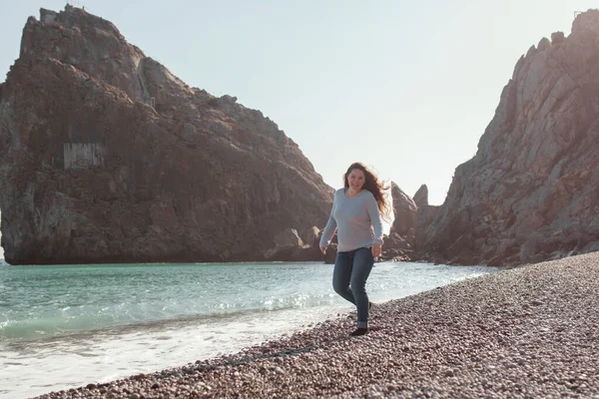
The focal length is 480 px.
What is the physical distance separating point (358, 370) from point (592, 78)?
230 feet

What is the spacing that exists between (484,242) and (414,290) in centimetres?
4555

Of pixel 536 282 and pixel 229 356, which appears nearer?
pixel 229 356

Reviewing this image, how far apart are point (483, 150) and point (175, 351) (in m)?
74.3

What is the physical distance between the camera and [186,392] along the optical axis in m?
4.96

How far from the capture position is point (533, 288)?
38.8 ft

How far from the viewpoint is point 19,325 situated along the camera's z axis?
1263cm

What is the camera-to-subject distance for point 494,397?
4.05 meters

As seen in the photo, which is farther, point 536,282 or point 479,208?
point 479,208

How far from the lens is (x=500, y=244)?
55.8m

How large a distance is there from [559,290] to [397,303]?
12.7ft

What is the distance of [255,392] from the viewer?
4.89 metres

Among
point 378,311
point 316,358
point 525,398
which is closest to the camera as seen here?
point 525,398

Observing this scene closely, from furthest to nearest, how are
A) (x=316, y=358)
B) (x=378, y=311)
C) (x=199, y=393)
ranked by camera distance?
(x=378, y=311), (x=316, y=358), (x=199, y=393)

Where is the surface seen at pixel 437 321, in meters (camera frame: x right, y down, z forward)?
(2.48, 2.19, 8.67)

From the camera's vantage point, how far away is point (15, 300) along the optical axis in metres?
19.7

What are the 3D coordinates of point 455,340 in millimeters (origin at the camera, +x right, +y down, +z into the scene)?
(2162, 1955, 6688)

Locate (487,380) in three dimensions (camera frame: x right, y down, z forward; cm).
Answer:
(177, 170, 454)

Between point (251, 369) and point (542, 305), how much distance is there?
612 centimetres

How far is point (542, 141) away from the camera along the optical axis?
6131 centimetres

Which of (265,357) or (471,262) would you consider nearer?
(265,357)

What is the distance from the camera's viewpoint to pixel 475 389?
4316 millimetres

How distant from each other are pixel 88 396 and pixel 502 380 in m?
4.18
